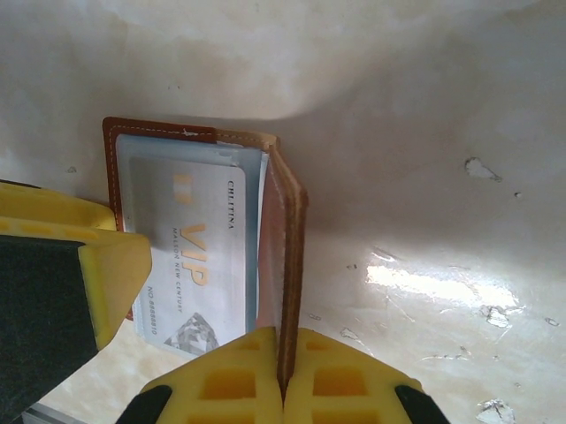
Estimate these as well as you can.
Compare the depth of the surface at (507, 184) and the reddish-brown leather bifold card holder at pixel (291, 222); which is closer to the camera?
reddish-brown leather bifold card holder at pixel (291, 222)
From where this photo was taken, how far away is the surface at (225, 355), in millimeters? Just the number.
75
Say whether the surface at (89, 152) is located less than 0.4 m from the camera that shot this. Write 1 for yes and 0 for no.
1
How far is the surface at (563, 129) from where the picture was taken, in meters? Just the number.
0.102
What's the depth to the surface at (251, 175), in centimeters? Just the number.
13.7
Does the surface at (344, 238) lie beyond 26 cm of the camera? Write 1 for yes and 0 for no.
0
